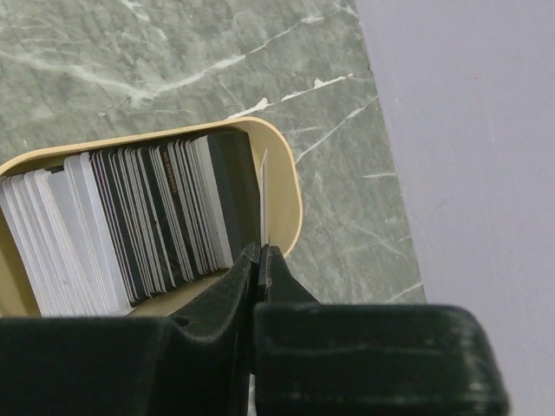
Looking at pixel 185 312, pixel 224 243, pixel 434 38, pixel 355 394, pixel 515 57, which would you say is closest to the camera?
pixel 355 394

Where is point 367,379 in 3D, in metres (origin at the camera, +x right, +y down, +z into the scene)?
(0.007, 0.014, 0.031)

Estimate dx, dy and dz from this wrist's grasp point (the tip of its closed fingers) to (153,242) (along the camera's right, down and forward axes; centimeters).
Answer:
(-6.7, 0.2, 6.9)

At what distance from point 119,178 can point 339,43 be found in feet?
0.881

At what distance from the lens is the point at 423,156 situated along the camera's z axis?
1.367ft

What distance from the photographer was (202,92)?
0.891 ft

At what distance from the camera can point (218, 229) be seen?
0.805 feet

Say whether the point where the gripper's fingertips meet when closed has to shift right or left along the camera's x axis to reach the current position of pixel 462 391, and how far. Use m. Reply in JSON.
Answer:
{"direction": "right", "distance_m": 0.020}

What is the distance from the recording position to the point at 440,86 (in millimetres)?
372

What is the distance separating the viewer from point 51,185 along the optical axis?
0.185m

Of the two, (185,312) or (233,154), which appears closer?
(185,312)

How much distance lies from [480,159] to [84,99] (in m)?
0.354

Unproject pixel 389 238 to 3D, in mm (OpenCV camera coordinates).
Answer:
(129, 35, 434)

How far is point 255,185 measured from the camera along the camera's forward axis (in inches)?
10.89

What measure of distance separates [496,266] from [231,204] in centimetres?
32.2

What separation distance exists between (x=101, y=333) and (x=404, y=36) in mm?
413

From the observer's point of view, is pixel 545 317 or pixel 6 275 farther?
pixel 545 317

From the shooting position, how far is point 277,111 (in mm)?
319

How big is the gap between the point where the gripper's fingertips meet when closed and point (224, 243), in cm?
10.2

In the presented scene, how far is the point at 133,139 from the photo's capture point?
0.196 metres

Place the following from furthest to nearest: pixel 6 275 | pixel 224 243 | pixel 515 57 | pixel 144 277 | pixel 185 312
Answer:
pixel 515 57, pixel 224 243, pixel 144 277, pixel 6 275, pixel 185 312

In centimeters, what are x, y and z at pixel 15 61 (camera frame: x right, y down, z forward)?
(-13.9, -7.8, 19.7)

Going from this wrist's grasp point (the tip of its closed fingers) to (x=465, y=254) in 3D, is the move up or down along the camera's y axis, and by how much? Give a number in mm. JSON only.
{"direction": "down", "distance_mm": 35}

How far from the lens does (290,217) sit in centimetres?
28.1

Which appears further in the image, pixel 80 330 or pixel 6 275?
pixel 6 275

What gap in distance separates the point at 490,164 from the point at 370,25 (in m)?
0.188

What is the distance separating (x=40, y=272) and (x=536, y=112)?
38.7cm
